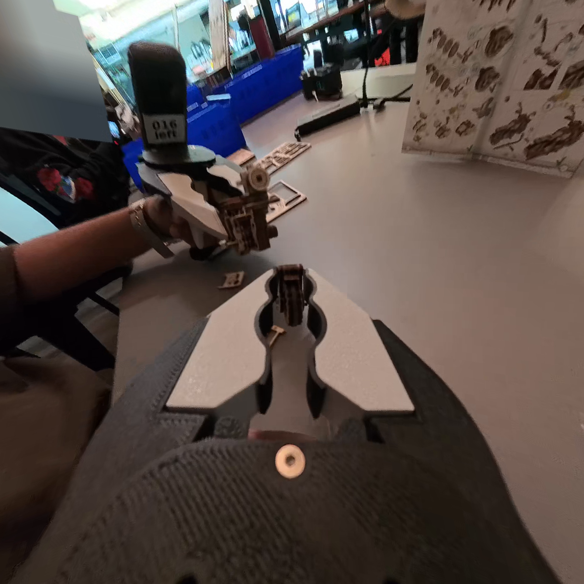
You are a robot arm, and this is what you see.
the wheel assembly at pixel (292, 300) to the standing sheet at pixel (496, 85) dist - 28.8cm
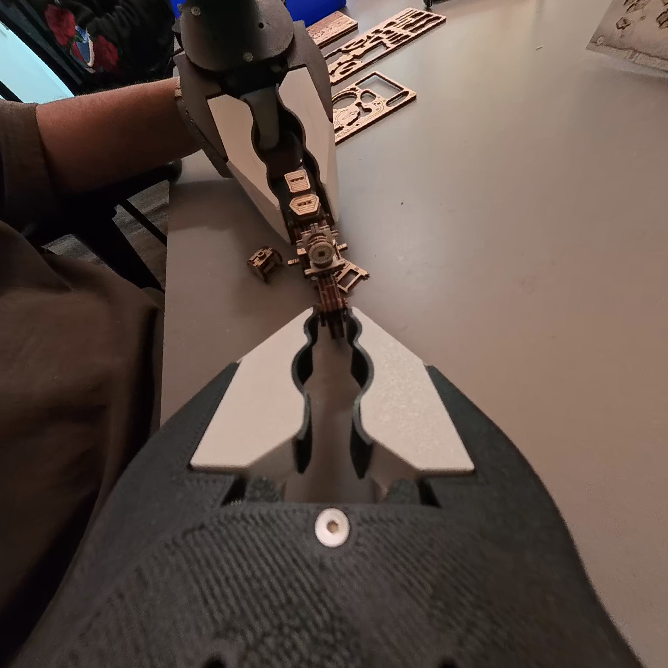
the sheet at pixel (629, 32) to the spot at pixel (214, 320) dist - 40.0cm
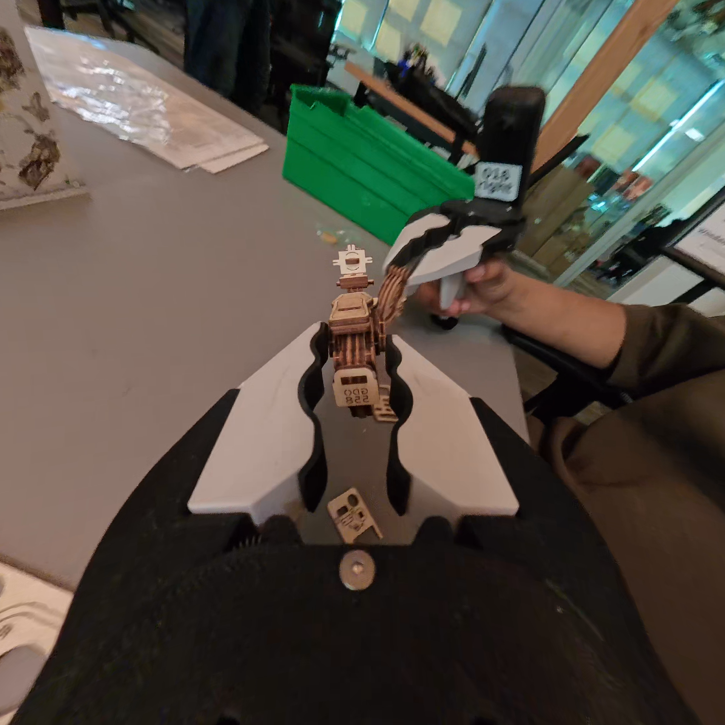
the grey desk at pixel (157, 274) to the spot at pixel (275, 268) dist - 10.1cm
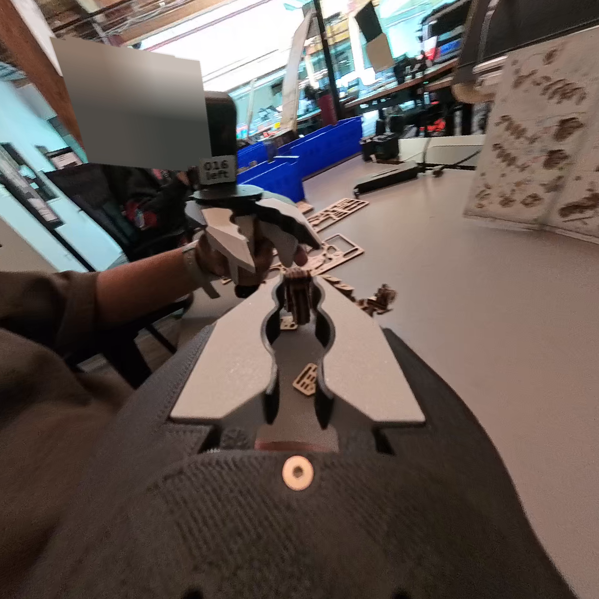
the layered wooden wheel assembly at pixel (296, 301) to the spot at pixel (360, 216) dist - 38.1cm
